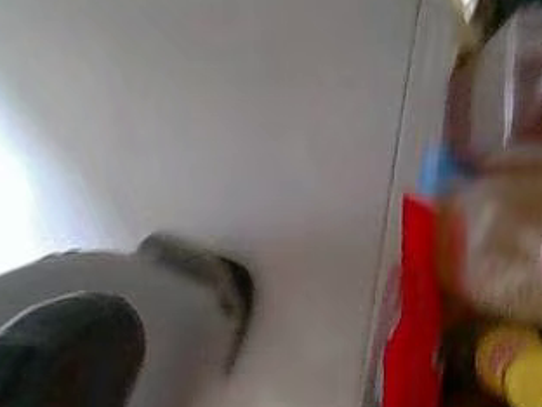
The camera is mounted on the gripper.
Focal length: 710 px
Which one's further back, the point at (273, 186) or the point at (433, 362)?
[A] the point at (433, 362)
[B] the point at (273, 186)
B
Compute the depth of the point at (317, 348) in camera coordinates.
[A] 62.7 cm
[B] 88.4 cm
A
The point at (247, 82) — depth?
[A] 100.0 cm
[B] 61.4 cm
B
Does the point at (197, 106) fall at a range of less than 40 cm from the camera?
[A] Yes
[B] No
B
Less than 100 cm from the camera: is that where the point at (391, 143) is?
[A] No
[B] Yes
B
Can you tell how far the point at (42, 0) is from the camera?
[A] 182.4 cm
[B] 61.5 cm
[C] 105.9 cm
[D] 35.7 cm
B
